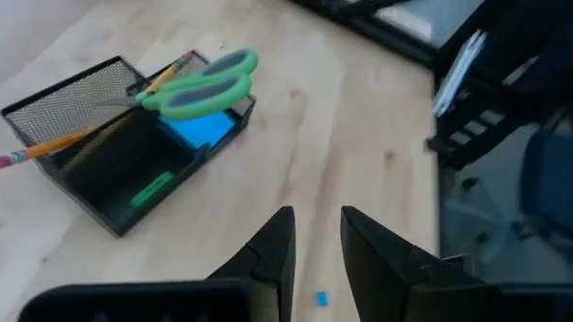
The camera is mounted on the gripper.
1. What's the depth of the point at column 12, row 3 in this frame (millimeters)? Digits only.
389
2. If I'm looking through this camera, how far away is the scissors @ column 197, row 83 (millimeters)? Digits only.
224
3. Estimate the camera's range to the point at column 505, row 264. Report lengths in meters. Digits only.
1.357
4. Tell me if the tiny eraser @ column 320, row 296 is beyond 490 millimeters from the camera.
no
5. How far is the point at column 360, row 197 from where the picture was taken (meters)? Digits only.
0.421
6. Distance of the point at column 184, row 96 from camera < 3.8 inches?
no
